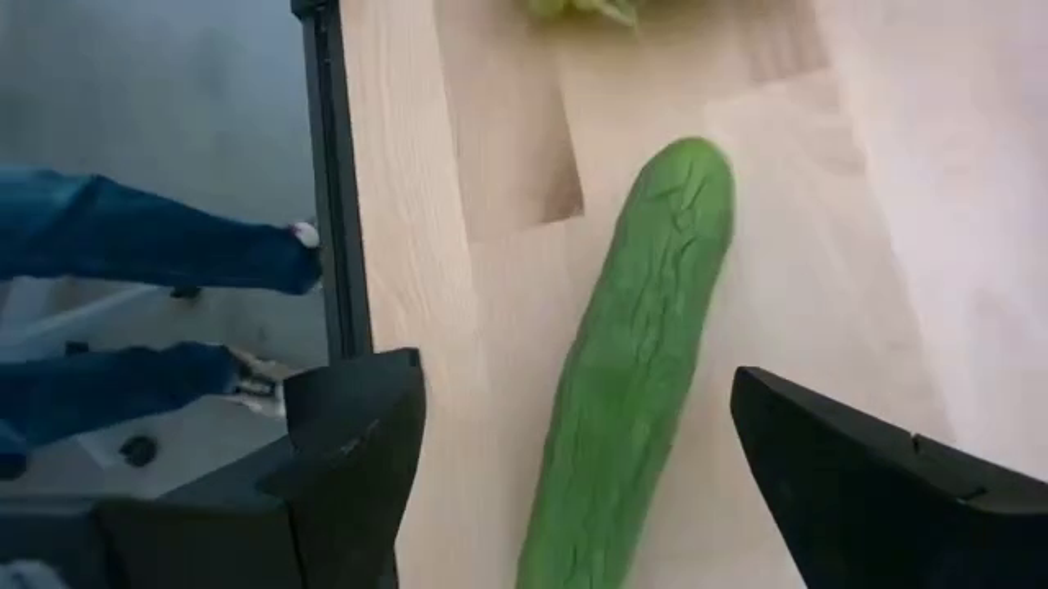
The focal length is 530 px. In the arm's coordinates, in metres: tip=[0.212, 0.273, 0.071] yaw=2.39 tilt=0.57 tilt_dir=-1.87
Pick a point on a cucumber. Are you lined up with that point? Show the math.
Cucumber: at (631, 360)
Going straight down, the gripper lands at: (604, 383)
Offset right in the picture ≈ 0.008 m
Offset up in the picture ≈ 0.006 m
Picture right, in the arm's axes = (cos(yaw), sin(yaw)) = (cos(2.39), sin(2.39)) = (-0.731, 0.683)
Picture up, in the arm's axes = (-sin(yaw), cos(yaw)) = (-0.683, -0.731)
Move = offset right × picture right + offset up × picture up = 0.008 × (-0.731, 0.683) + 0.006 × (-0.683, -0.731) = (-0.010, 0.001) m
Target = tip + move = (0.212, 0.273) + (-0.010, 0.001) = (0.202, 0.274) m
Distance to move = √((-0.010)² + 0.001²) = 0.010 m
Lined up (within 0.02 m)? 0.010 < 0.02, so yes
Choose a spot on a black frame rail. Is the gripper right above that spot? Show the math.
Black frame rail: at (329, 164)
Going straight down, the gripper lands at: (604, 383)
Offset right in the picture ≈ -0.122 m
Offset up in the picture ≈ 0.094 m
Picture right, in the arm's axes = (cos(yaw), sin(yaw)) = (cos(2.39), sin(2.39)) = (-0.731, 0.683)
Picture up, in the arm's axes = (-sin(yaw), cos(yaw)) = (-0.683, -0.731)
Move = offset right × picture right + offset up × picture up = -0.122 × (-0.731, 0.683) + 0.094 × (-0.683, -0.731) = (0.025, -0.152) m
Target = tip + move = (0.212, 0.273) + (0.025, -0.152) = (0.237, 0.121) m
Distance to move = √(0.025² + (-0.152)²) = 0.154 m
Lined up (within 0.02 m)? 0.154 ≥ 0.02, so no
